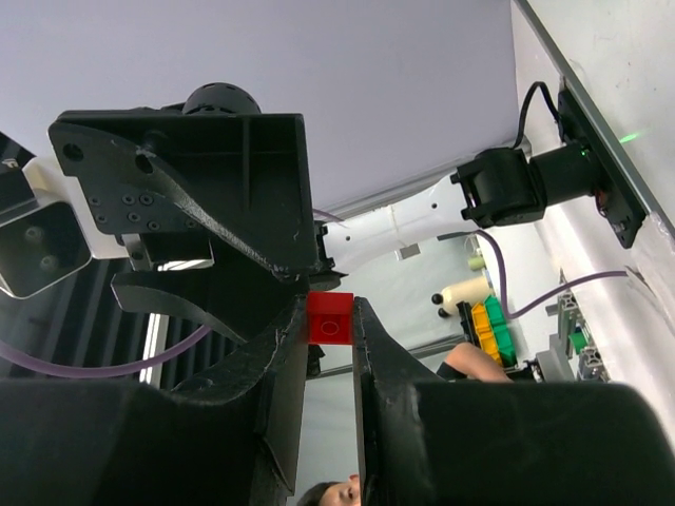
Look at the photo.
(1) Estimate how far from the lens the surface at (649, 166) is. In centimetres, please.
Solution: Maybe 35.8cm.
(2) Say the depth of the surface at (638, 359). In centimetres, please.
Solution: Its depth is about 57.4cm.
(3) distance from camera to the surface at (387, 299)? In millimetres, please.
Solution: I'd say 2831mm.
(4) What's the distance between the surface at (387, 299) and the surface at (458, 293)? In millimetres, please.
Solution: Just about 530mm.
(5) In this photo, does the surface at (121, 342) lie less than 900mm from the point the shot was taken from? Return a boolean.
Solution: false
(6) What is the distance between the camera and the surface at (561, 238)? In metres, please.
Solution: Approximately 0.804m.
